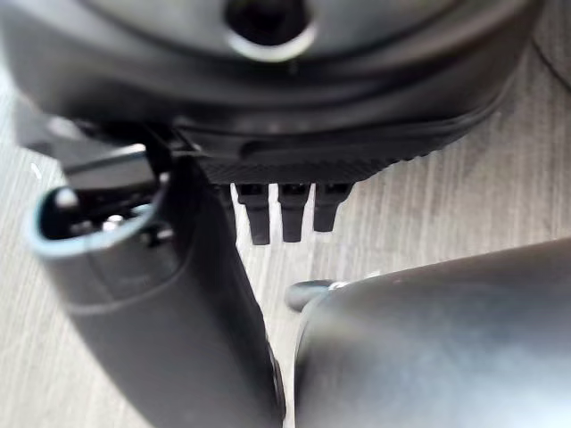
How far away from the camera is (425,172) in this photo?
0.62 metres

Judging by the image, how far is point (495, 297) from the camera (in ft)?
0.21

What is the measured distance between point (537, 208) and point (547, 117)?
0.20m

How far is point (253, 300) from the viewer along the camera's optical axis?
0.286ft

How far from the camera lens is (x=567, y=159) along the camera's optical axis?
0.55m

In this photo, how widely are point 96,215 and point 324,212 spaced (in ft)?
0.36

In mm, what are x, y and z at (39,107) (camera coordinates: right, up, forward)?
(-45, 21, 49)

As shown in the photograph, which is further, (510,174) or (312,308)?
(510,174)

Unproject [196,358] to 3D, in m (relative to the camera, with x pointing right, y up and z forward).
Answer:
(-0.022, -0.034, 0.068)

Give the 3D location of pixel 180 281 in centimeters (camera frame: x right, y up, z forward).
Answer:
(-2.2, -1.2, 5.7)

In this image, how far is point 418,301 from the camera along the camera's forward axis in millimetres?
97

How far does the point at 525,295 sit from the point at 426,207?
614 mm

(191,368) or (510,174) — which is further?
(510,174)

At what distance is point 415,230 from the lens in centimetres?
60.7

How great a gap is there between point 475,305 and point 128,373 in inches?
3.38

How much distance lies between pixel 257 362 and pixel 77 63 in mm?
86

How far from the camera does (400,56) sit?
4.7 cm

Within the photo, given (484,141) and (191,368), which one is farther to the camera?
(484,141)

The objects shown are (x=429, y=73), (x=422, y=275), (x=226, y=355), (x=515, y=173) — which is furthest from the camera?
(x=515, y=173)

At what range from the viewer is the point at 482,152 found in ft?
1.97

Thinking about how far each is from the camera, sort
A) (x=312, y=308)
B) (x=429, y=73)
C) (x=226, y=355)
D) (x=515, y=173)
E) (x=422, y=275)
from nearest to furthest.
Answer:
1. (x=429, y=73)
2. (x=226, y=355)
3. (x=422, y=275)
4. (x=312, y=308)
5. (x=515, y=173)

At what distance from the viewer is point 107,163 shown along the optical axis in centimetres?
5.1

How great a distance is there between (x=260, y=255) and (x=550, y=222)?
2.067 ft
